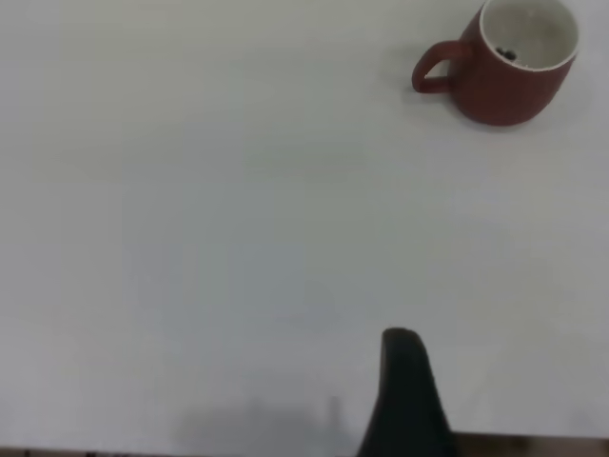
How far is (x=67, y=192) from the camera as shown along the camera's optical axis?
1.632ft

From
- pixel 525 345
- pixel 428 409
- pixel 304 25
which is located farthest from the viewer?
pixel 304 25

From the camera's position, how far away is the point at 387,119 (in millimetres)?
527

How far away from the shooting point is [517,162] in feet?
1.70

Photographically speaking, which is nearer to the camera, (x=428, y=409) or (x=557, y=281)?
(x=428, y=409)

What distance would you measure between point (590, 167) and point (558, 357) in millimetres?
173

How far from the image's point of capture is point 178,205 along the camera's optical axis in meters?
0.50

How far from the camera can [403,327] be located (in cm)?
47.0

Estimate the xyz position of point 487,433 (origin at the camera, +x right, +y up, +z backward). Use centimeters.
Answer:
(13.4, -15.1, -44.8)

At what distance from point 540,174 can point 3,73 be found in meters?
0.49

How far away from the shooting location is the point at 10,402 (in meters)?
0.45

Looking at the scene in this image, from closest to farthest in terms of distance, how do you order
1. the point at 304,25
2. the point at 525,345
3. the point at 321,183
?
1. the point at 525,345
2. the point at 321,183
3. the point at 304,25

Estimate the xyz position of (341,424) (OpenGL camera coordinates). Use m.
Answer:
(0.023, -0.144, -0.447)

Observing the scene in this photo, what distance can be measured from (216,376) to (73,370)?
10.9cm

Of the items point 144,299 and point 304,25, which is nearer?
point 144,299

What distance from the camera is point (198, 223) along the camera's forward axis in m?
0.49

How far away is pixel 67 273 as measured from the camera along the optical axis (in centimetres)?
47.6

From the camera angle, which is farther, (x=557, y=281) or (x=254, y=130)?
(x=254, y=130)

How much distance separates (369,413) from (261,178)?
214 millimetres

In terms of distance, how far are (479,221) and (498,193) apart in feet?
0.10

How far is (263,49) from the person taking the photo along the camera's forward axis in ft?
1.79

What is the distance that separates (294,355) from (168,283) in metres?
0.12

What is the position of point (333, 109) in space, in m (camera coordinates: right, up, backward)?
(0.020, 0.115, -0.529)
